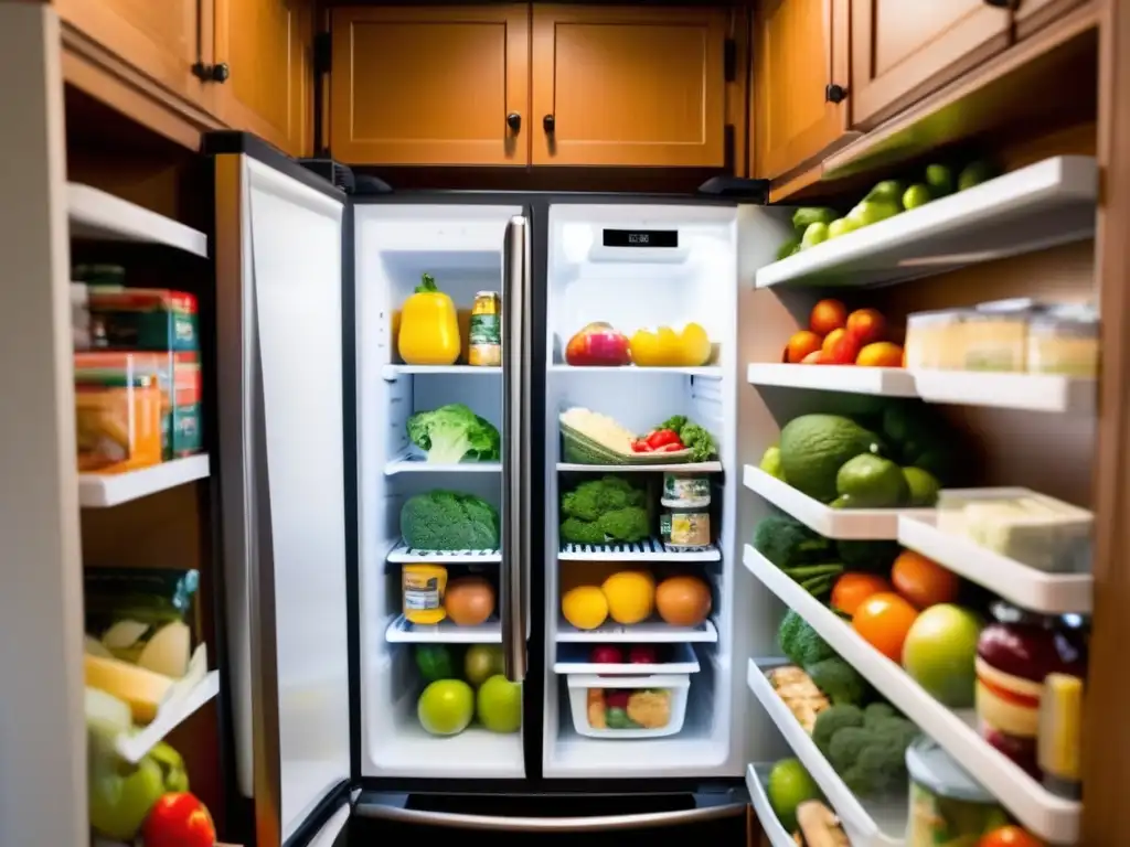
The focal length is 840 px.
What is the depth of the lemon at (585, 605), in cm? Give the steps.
Edges: (561, 608), (609, 608)
True span ≈ 11.5 cm
Apparent span = 609 − 561 = 48 px
Depth = focal length × true span / apparent span = 840 × 11.5 / 48 = 201.2 cm
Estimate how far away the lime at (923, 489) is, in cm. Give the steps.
Edges: (920, 467), (920, 507)
True span ≈ 6.3 cm
Apparent span = 507 − 467 = 40 px
Depth = focal length × true span / apparent span = 840 × 6.3 / 40 = 132.3 cm
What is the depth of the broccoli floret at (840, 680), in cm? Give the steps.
Edges: (821, 660), (860, 705)
True span ≈ 10.7 cm
Apparent span = √((860 − 821)² + (705 − 660)²) = 60 px
Depth = focal length × true span / apparent span = 840 × 10.7 / 60 = 149.8 cm
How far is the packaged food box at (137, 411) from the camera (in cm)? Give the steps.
Edges: (75, 411), (201, 411)
True span ≈ 18.5 cm
Apparent span = 201 − 75 = 126 px
Depth = focal length × true span / apparent span = 840 × 18.5 / 126 = 123.3 cm
